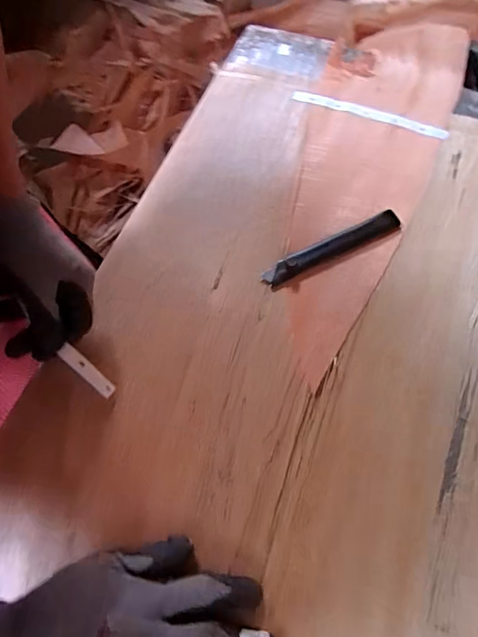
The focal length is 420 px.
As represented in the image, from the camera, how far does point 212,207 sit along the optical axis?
466 mm

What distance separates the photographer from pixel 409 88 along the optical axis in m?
0.50

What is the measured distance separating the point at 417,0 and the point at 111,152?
1.09 meters

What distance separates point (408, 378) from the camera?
387 mm

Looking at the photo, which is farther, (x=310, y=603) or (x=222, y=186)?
(x=222, y=186)

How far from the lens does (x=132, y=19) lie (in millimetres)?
1479

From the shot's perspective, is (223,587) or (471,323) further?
(471,323)

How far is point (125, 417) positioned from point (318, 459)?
0.17 meters

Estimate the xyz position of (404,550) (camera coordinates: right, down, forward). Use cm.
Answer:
(13.3, 18.6, 34.1)

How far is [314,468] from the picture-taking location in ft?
1.19

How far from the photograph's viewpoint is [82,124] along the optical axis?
1.40m

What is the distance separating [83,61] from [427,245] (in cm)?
152.9

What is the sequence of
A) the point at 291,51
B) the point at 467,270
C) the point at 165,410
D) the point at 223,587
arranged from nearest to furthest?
1. the point at 223,587
2. the point at 165,410
3. the point at 467,270
4. the point at 291,51

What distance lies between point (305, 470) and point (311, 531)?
0.05 meters

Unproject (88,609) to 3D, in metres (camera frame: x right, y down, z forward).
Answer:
(-0.106, 0.204, 0.298)

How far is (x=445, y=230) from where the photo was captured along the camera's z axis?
438 mm

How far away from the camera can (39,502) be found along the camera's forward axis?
37.5 centimetres

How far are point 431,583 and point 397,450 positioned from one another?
0.10 m

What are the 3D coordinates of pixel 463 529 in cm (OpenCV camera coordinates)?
(18.1, 17.0, 34.2)

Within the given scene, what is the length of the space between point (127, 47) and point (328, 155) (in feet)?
4.49

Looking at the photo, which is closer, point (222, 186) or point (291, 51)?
point (222, 186)

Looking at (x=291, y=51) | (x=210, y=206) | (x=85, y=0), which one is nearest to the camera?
(x=210, y=206)

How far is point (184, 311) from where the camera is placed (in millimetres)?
417
